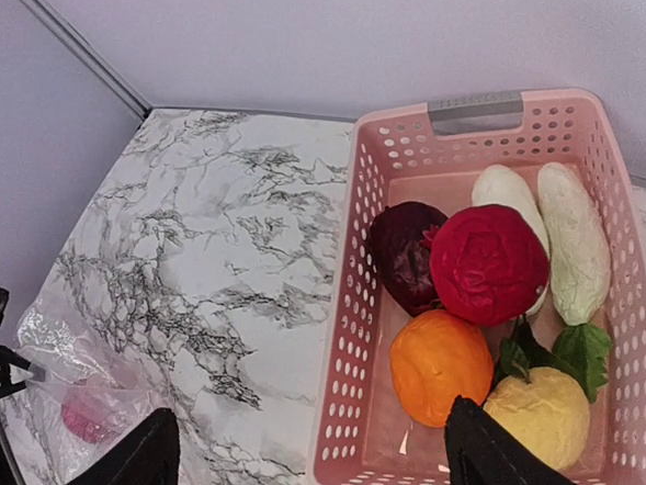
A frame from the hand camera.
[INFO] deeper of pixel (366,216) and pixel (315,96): Pixel (315,96).
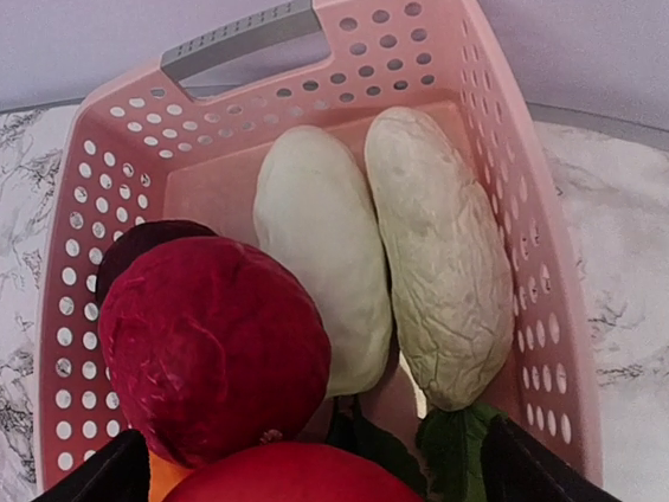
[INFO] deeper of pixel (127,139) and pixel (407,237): Pixel (127,139).
